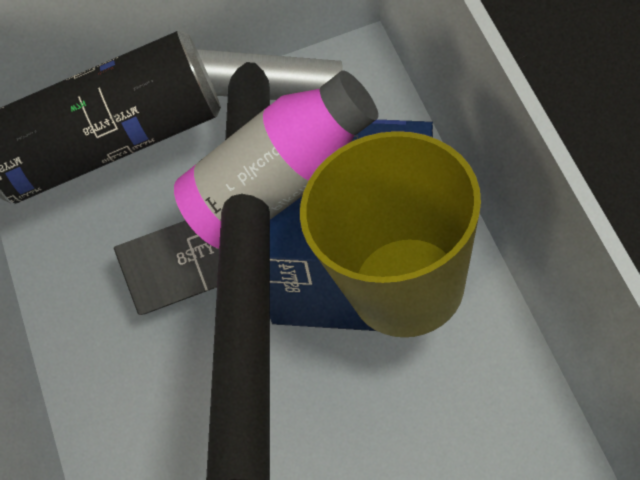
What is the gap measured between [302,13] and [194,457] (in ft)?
0.97

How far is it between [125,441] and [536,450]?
23.3cm

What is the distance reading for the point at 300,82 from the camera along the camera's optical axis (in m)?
0.68

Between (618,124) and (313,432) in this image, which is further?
(618,124)

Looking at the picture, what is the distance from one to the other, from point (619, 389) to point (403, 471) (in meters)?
0.14

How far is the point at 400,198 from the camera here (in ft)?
1.87

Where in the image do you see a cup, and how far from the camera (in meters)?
(395, 228), 0.586 meters

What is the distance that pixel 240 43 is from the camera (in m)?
0.75

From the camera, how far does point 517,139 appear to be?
570 mm

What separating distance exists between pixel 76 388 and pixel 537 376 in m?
0.27

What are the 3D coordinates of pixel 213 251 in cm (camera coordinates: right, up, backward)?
(-6.1, -0.7, -65.8)

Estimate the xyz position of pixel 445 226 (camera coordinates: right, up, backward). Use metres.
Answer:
(0.063, 0.007, -0.569)

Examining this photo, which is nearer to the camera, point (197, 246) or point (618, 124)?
point (197, 246)

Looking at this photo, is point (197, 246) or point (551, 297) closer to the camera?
point (551, 297)

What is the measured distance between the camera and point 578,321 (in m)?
0.58

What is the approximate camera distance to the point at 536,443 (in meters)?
0.63

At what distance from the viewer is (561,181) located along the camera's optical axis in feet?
1.73

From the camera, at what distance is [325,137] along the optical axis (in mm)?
560
